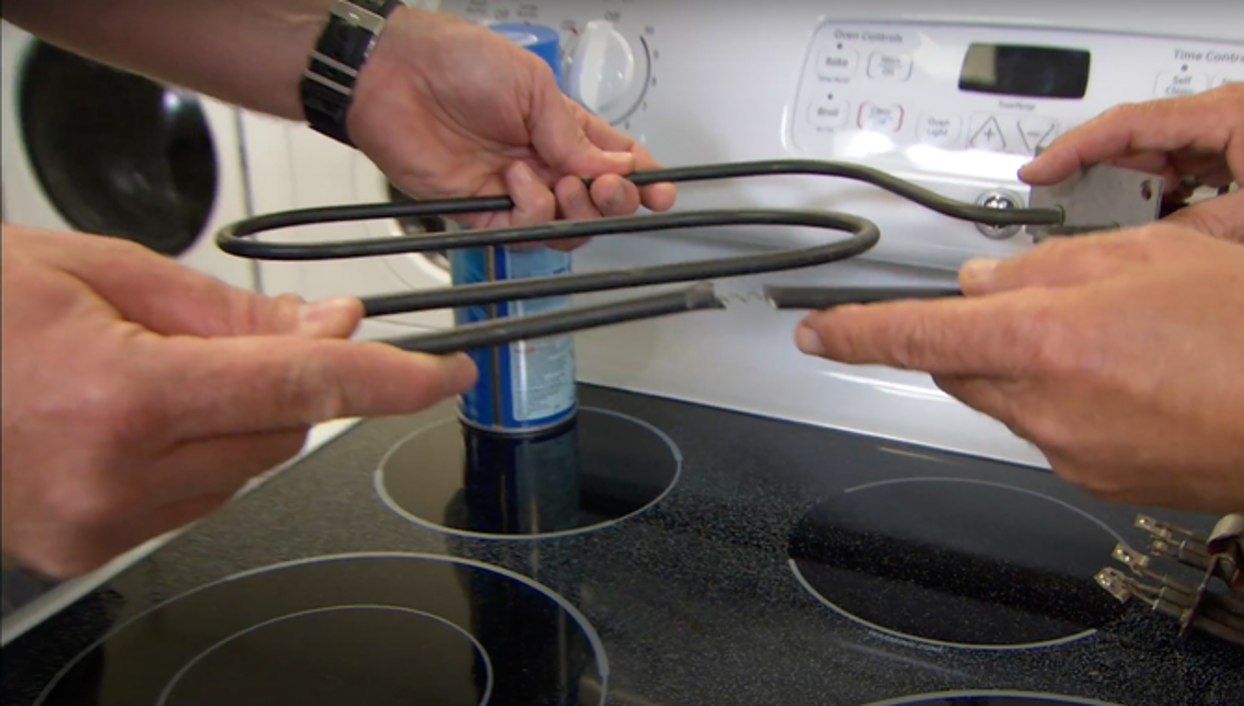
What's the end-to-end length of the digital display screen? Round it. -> Around 7 centimetres
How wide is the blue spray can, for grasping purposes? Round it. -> Around 7 centimetres
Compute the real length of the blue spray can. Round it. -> Around 25 centimetres
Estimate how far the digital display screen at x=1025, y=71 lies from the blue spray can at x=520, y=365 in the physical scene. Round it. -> Around 33 centimetres
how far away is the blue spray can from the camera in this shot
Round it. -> Around 78 centimetres
